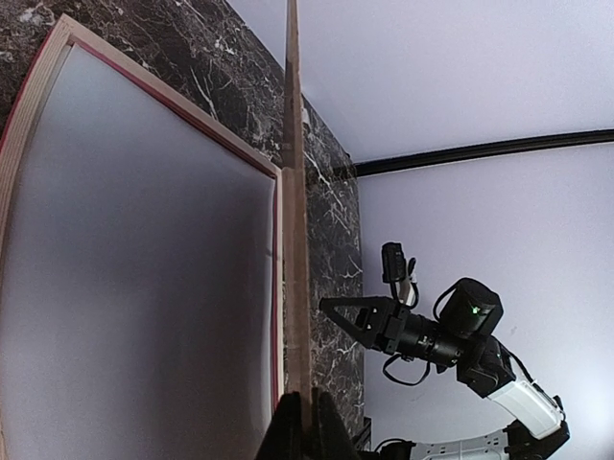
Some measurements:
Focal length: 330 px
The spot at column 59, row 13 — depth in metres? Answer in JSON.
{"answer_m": 0.166}

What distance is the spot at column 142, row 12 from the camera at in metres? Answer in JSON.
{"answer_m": 0.247}

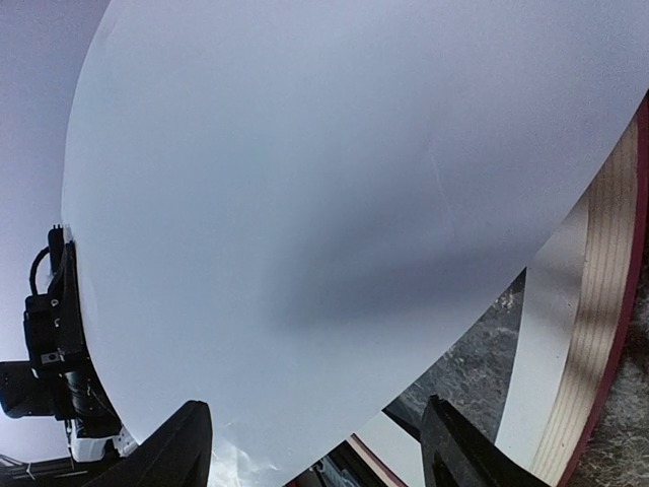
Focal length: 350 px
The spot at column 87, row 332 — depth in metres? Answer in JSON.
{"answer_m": 0.193}

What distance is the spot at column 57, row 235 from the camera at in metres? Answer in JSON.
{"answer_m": 0.267}

